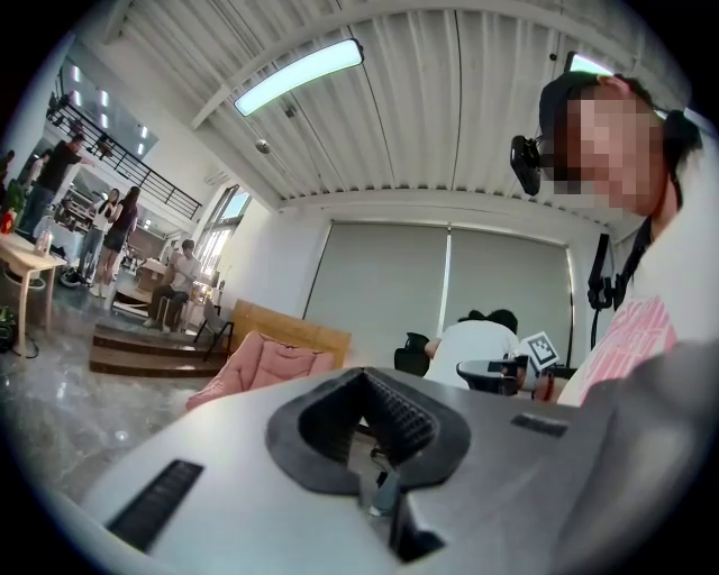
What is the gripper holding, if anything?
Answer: Nothing
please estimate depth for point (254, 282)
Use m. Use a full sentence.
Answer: The depth of point (254, 282) is 2.40 m.
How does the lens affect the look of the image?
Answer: It is a fisheye view, with curved distortion and dark corners.
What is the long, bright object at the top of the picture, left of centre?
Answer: A ceiling light
